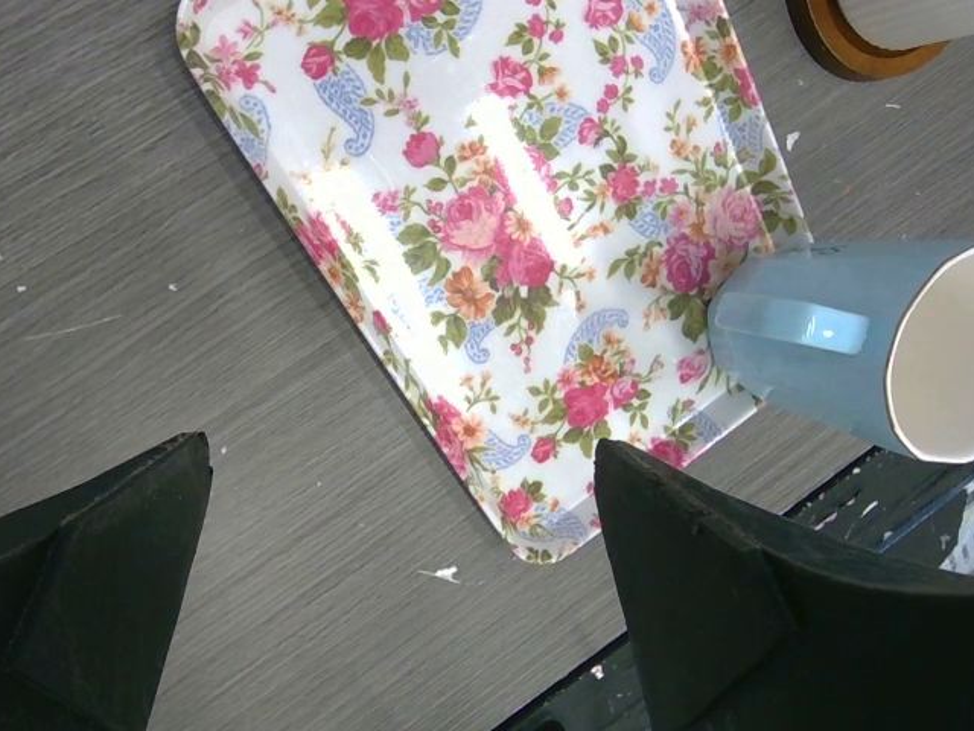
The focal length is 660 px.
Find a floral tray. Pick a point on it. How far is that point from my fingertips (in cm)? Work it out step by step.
Where the fingertips would meet: pixel (399, 448), depth ~ 14.9 cm
Floral tray: pixel (498, 183), depth ~ 29.0 cm
Forward = object depth - fingertip depth = 29.0 - 14.9 = 14.1 cm
Right of the fingertips ~ 4.1 cm
Down from the fingertips ~ -10.0 cm
Straight-line distance = sqrt(forward**2 + right**2 + down**2) = sqrt(14.1**2 + 4.1**2 + (-10.0)**2) = 17.8 cm
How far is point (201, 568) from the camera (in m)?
0.297
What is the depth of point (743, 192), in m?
0.326
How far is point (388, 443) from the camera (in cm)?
30.8
